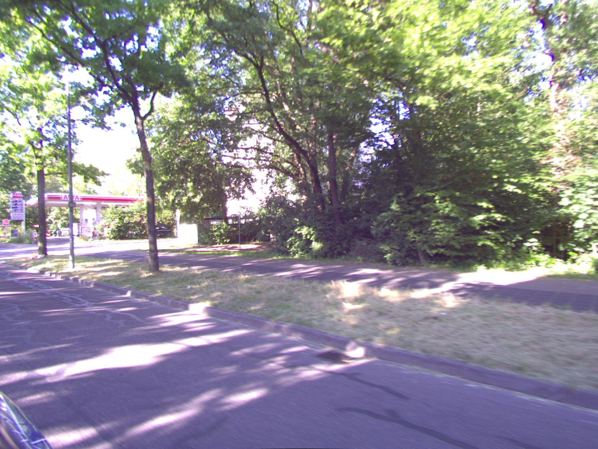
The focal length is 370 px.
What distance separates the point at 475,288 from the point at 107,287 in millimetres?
9299

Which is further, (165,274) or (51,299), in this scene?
(165,274)

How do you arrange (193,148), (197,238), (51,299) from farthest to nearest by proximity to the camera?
(197,238), (193,148), (51,299)

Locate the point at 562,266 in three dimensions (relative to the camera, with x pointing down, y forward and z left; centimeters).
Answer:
(129, 1167, -833)

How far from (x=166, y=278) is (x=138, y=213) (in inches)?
1215

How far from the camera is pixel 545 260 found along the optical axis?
11.1 meters

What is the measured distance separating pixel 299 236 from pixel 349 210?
2.56m

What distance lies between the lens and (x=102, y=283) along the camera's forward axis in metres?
10.6

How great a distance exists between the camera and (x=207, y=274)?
1094 cm

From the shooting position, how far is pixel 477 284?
8.02 m

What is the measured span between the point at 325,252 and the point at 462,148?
7074mm

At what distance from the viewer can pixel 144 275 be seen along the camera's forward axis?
11199 mm

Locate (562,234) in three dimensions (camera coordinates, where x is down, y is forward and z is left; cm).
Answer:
(36, 1334, -951)

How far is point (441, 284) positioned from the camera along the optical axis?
8.28 m

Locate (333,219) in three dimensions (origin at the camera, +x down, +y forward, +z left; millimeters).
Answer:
(-204, 17089, -1581)

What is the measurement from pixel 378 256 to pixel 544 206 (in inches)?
257

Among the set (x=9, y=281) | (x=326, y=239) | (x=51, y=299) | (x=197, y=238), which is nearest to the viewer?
(x=51, y=299)

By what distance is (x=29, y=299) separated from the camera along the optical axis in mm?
8256

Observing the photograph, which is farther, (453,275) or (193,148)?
(193,148)

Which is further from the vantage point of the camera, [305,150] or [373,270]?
[305,150]

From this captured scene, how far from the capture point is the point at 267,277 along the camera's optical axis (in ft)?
32.7

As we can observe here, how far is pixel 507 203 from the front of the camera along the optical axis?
14.2m

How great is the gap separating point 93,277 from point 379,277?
8735 millimetres
